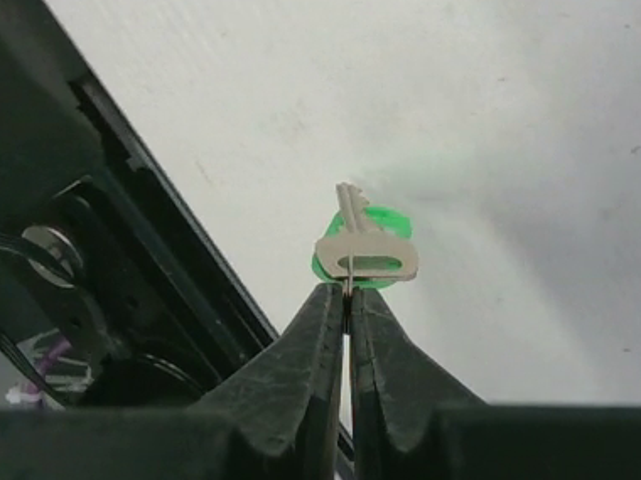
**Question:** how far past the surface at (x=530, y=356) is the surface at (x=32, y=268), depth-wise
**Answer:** 6.4 centimeters

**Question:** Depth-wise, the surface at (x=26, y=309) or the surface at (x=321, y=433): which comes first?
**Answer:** the surface at (x=321, y=433)

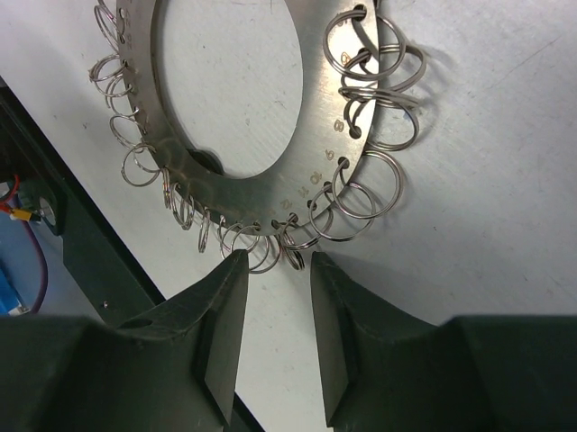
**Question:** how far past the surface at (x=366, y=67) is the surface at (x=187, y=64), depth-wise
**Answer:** 5.3 centimeters

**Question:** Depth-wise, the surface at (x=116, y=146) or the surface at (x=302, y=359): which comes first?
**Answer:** the surface at (x=302, y=359)

